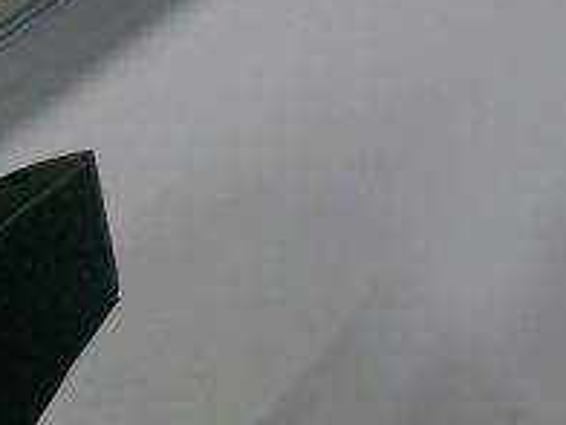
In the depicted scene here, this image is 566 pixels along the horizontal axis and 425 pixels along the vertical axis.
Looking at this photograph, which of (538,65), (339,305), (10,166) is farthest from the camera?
(10,166)

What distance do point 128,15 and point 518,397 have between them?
0.176 m

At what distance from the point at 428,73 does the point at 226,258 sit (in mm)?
79

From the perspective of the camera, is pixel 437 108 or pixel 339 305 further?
pixel 437 108

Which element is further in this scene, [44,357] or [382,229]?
[382,229]

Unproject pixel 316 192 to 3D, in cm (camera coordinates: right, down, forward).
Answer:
(0.9, -0.5, 16.6)

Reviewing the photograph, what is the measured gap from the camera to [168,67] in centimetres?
20.4

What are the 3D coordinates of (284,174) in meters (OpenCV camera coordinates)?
(0.001, -0.010, 0.172)

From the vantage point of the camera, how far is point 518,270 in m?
0.141

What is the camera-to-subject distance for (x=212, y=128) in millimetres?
186

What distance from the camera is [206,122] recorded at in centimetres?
18.8

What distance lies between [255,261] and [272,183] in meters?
0.023

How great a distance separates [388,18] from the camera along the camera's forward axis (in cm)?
19.5

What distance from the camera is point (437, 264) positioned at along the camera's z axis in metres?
0.147

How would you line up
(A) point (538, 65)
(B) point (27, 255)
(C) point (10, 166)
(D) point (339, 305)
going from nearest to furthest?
(B) point (27, 255), (D) point (339, 305), (A) point (538, 65), (C) point (10, 166)

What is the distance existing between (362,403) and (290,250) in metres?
0.043

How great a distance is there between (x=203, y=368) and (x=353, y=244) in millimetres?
46

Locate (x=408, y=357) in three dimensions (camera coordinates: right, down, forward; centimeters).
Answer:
(2.8, 3.2, 13.7)

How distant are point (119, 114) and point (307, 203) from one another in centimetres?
7.0

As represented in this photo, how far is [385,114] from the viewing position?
17.5 cm

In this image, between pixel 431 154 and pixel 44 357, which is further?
pixel 431 154

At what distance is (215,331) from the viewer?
0.151m

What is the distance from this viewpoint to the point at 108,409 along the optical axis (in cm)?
14.7
